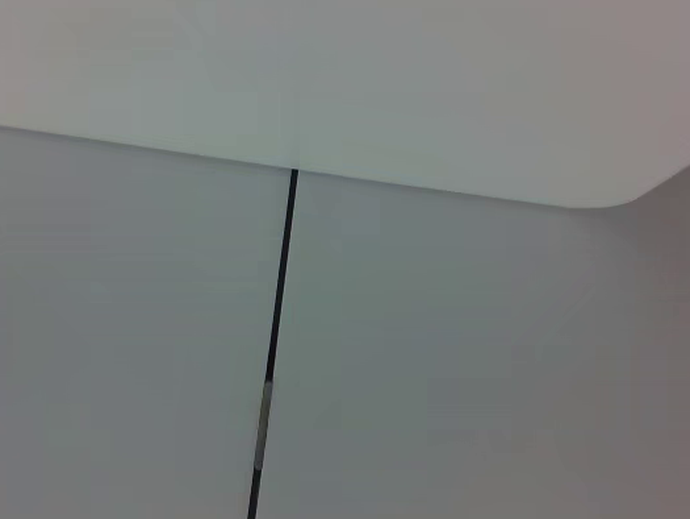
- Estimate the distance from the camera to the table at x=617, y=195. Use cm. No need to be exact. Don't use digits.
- forty-five centimetres
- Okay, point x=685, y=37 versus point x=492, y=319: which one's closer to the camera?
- point x=685, y=37
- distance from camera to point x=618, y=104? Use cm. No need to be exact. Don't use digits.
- thirty-five centimetres
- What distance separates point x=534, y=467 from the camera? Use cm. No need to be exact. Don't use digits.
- forty-three centimetres
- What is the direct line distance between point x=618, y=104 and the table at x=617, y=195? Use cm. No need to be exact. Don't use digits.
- eleven centimetres
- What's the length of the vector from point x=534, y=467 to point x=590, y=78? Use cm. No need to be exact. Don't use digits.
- twenty-one centimetres
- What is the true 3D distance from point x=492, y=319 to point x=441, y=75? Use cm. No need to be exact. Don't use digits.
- sixteen centimetres
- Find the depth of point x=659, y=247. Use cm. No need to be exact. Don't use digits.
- forty-eight centimetres
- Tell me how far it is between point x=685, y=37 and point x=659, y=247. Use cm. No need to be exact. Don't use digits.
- twenty-one centimetres
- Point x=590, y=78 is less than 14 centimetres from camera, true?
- no
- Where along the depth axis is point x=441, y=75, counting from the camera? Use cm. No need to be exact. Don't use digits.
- thirty-four centimetres
